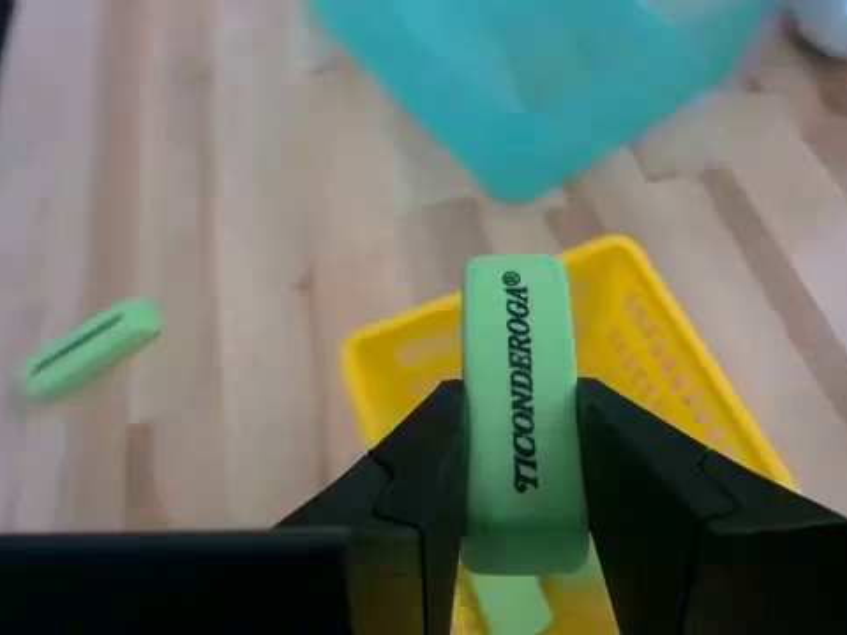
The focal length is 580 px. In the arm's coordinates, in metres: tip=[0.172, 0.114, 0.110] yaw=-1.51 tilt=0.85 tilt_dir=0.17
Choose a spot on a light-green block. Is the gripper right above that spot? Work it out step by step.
Light-green block: pixel (523, 410)
Spot straight below the gripper: (529, 411)
Offset right in the image ≈ -0.001 m
Offset up in the image ≈ -0.003 m
Image right, in the arm's axes = (cos(yaw), sin(yaw)) = (cos(-1.51), sin(-1.51)) = (0.061, -0.998)
Image up, in the arm's axes = (-sin(yaw), cos(yaw)) = (0.998, 0.061)
Move = offset right × image right + offset up × image up = -0.001 × (0.061, -0.998) + (-0.003) × (0.998, 0.061) = (-0.003, 0.001) m
New position = tip + move = (0.172, 0.114) + (-0.003, 0.001) = (0.169, 0.115) m
Distance to move = √((-0.003)² + 0.001²) = 0.003 m
Lined up (within 0.02 m)? 0.003 < 0.02, so yes
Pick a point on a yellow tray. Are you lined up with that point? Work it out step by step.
Yellow tray: pixel (690, 388)
Spot straight below the gripper: (529, 411)
Offset right in the image ≈ 0.052 m
Offset up in the image ≈ 0.034 m
Image right, in the arm's axes = (cos(yaw), sin(yaw)) = (cos(-1.51), sin(-1.51)) = (0.061, -0.998)
Image up, in the arm's axes = (-sin(yaw), cos(yaw)) = (0.998, 0.061)
Move = offset right × image right + offset up × image up = 0.052 × (0.061, -0.998) + 0.034 × (0.998, 0.061) = (0.037, -0.050) m
New position = tip + move = (0.172, 0.114) + (0.037, -0.050) = (0.209, 0.064) m
Distance to move = √(0.037² + (-0.050)²) = 0.062 m
Lined up (within 0.02 m)? 0.062 ≥ 0.02, so no
